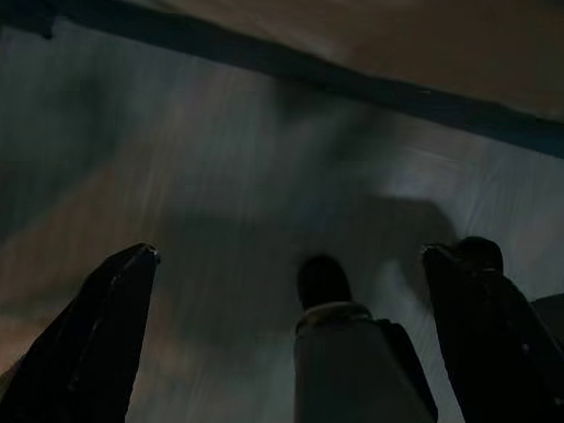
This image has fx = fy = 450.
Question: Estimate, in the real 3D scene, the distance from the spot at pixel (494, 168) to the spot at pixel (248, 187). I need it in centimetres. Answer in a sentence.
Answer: Going straight from the spot at pixel (494, 168) to the spot at pixel (248, 187) covers 33.9cm.

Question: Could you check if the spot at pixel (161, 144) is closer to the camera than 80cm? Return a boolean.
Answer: true

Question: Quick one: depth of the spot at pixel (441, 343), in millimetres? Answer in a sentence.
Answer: The spot at pixel (441, 343) sits 102mm from the camera.

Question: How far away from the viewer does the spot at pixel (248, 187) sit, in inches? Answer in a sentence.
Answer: The camera is separated from the spot at pixel (248, 187) by 24.7in.

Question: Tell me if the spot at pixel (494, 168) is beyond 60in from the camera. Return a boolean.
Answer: false

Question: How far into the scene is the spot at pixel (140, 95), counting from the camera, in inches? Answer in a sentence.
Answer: The z-distance from the camera to the spot at pixel (140, 95) is 24.3in.

